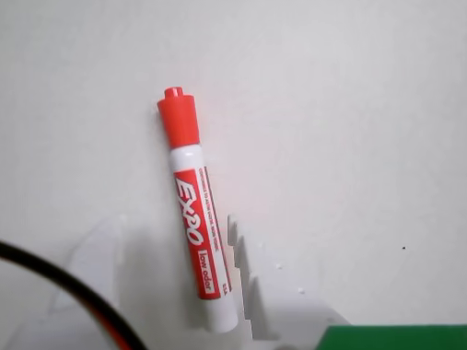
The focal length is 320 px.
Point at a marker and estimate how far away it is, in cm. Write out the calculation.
Position in the image: (176, 108)
Endpoints: (172, 88), (222, 332)
Apparent size = √((222 - 172)² + (332 - 88)²) = 249 px
Real size ≈ 12.0 cm
Depth = focal length · real size / apparent size = 320 · 12.0 / 249 = 15.4 cm
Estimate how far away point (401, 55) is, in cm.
15.3
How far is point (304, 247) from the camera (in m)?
0.17
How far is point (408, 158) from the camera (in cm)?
15.9
